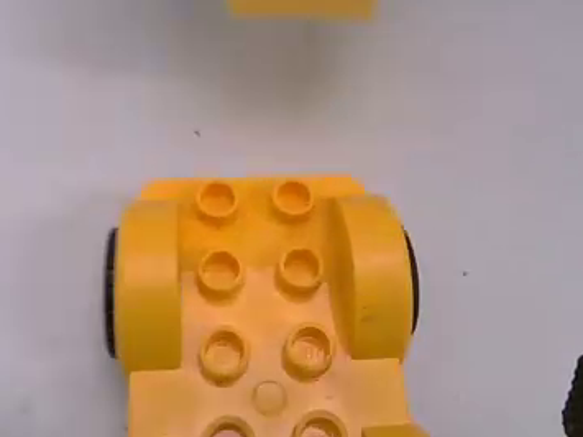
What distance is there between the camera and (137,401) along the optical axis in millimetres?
116

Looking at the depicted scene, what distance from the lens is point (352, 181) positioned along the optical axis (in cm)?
14.5

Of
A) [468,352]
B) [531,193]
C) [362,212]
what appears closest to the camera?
[362,212]

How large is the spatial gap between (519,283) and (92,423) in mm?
104

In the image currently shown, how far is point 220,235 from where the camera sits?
0.133 meters

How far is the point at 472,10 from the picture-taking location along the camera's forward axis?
206 mm

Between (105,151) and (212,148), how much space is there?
28 millimetres

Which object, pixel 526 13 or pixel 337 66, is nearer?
pixel 337 66

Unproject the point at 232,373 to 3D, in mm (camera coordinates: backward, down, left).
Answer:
(-117, 28, 11)

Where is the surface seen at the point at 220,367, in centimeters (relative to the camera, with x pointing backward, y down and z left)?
(-11.9, 2.7, 1.3)

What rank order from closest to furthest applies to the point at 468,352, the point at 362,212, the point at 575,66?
the point at 362,212, the point at 468,352, the point at 575,66

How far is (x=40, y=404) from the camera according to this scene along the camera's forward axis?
5.30 inches

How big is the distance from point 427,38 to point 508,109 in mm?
33

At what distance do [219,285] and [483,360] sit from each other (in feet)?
0.217

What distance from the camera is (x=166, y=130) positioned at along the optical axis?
0.558 feet

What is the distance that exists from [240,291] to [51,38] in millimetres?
104

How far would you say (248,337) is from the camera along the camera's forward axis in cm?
12.4

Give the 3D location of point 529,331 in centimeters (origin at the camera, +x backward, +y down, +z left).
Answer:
(-15.6, 2.6, -5.6)

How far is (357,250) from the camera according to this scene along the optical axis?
0.123 meters

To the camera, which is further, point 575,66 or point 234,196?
point 575,66

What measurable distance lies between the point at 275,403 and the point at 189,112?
0.286 ft

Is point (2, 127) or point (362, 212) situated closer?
point (362, 212)

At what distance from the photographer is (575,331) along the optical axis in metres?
0.158
